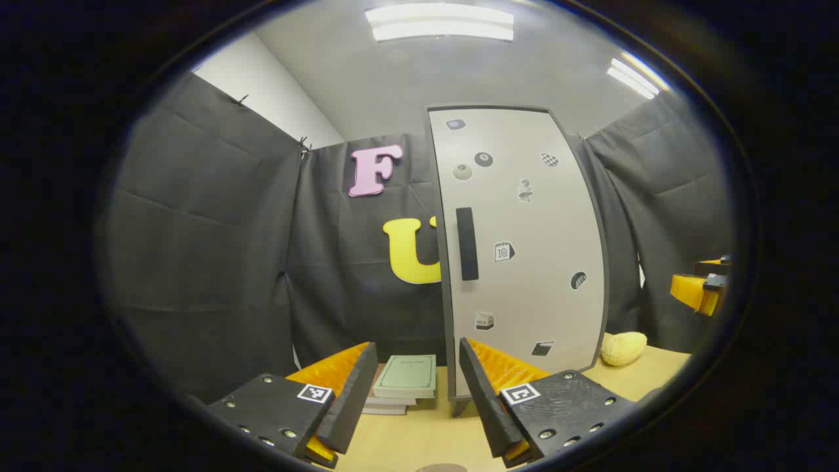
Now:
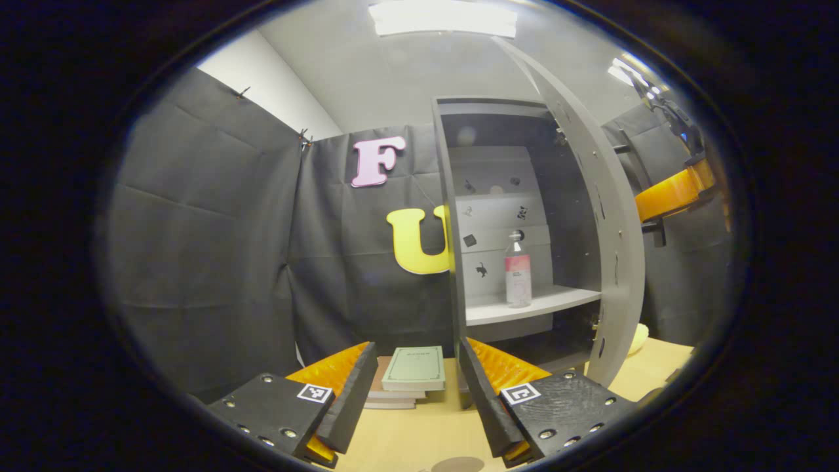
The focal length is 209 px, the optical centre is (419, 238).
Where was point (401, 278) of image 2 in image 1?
[397, 287]
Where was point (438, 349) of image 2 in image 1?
[431, 357]
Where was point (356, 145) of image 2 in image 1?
[354, 154]
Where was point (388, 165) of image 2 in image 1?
[385, 174]
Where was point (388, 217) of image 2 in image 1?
[384, 227]
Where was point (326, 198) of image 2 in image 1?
[323, 206]
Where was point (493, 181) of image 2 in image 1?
hidden
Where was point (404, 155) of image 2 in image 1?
[401, 164]
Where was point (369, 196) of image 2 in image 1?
[366, 206]
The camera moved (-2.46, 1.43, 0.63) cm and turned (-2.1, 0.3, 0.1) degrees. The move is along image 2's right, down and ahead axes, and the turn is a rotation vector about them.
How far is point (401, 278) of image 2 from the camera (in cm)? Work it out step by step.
In image 1: (397, 287)
Lens distortion: small
With the camera's turn undone = (397, 287) rotated by (2.1, -0.3, -0.1) degrees = (396, 279)
Disparity in x = 396 − 401 = -5 px, too small to triangulate
Estimated depth ≈ 88.9 cm
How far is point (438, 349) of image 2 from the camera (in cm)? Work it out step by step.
In image 1: (431, 357)
Lens distortion: too large to triangulate
Estimated depth ≈ 66.8 cm
